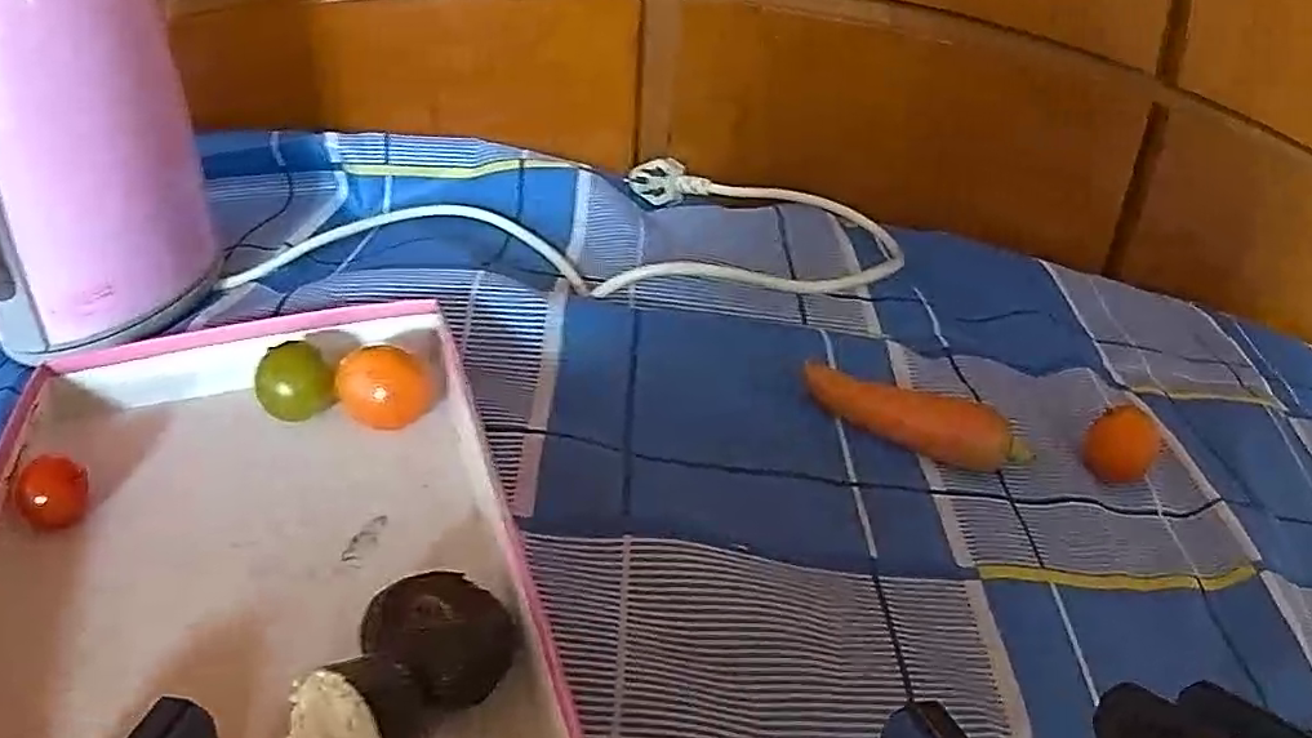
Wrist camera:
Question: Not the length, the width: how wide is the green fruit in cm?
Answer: 3.1 centimetres.

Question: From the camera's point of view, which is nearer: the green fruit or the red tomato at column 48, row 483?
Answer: The red tomato.

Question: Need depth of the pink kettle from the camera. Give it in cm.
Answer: 27.1 centimetres.

